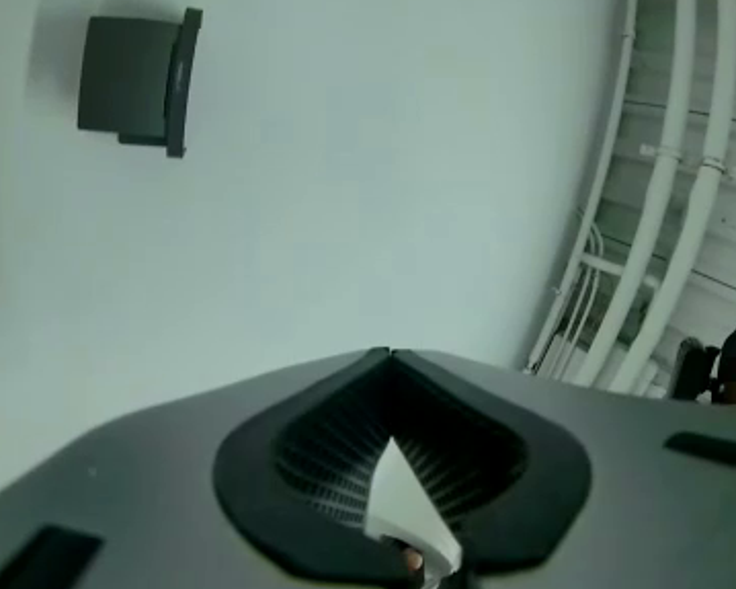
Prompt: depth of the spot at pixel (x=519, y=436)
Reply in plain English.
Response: 5.3 cm from the camera.

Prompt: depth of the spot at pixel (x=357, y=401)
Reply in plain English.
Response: 8.0 cm from the camera.

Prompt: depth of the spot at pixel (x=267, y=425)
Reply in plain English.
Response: 5.9 cm from the camera.

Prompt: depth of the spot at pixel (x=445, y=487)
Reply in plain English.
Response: 7.7 cm from the camera.

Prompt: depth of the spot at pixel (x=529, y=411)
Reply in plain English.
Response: 5.8 cm from the camera.

